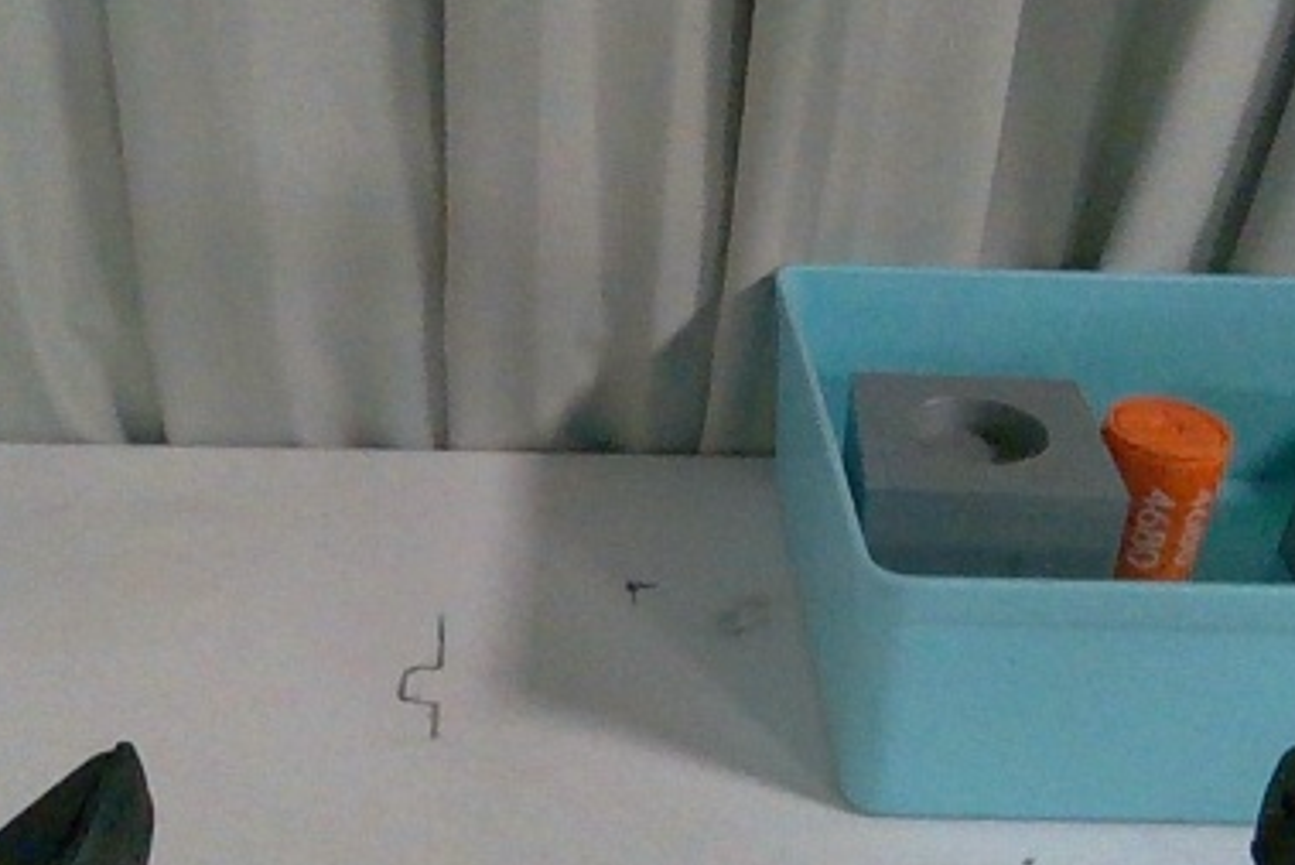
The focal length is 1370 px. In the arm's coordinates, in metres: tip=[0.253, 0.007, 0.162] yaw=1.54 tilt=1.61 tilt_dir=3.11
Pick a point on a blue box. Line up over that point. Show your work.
Blue box: at (982, 695)
Going straight down, the gripper lands: below the image
Gap right in the image ≈ 0.133 m
Gap up in the image ≈ 0.264 m
Image right, in the arm's axes = (cos(yaw), sin(yaw)) = (cos(1.54), sin(1.54)) = (0.031, 1.000)
Image up, in the arm's axes = (-sin(yaw), cos(yaw)) = (-1.000, 0.031)
Move = gap right · image right + gap up · image up = 0.133 · (0.031, 1.000) + 0.264 · (-1.000, 0.031) = (-0.260, 0.141) m
Goal = tip + move = (0.253, 0.007) + (-0.260, 0.141) = (-0.007, 0.148) m
Length of the move = √((-0.260)² + 0.141²) = 0.296 m
Lined up before the move (within 0.02 m)? 0.296 ≥ 0.02, so no
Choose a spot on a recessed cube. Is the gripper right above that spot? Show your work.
Recessed cube: at (982, 476)
Going straight down, the gripper lands: below the image
Gap right in the image ≈ 0.151 m
Gap up in the image ≈ 0.351 m
Image right, in the arm's axes = (cos(yaw), sin(yaw)) = (cos(1.54), sin(1.54)) = (0.031, 1.000)
Image up, in the arm's axes = (-sin(yaw), cos(yaw)) = (-1.000, 0.031)
Move = gap right · image right + gap up · image up = 0.151 · (0.031, 1.000) + 0.351 · (-1.000, 0.031) = (-0.346, 0.162) m
Goal = tip + move = (0.253, 0.007) + (-0.346, 0.162) = (-0.093, 0.169) m
Length of the move = √((-0.346)² + 0.162²) = 0.382 m
Lined up (within 0.02 m)? 0.382 ≥ 0.02, so no
